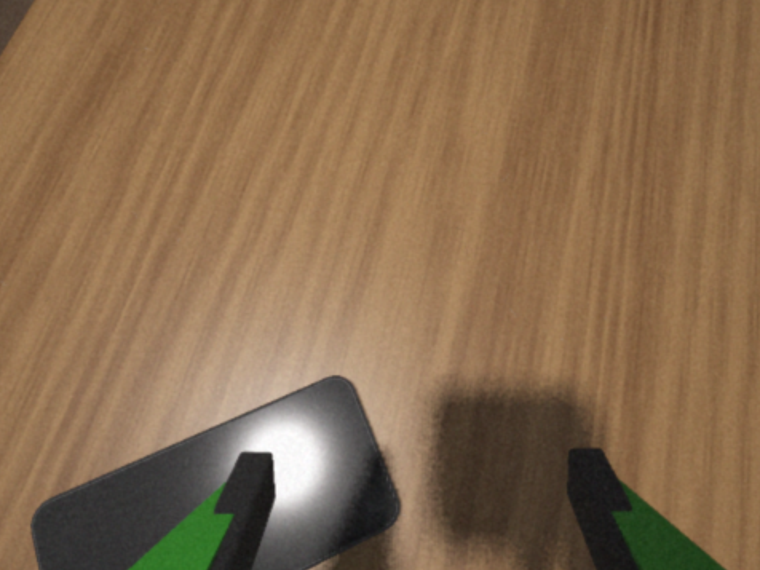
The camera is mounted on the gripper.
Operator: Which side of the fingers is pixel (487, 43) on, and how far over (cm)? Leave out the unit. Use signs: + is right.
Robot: 4.5
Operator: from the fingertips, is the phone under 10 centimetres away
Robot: No
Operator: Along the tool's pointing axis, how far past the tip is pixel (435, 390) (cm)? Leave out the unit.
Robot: 17.6
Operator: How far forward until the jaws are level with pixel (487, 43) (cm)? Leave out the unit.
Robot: 29.4
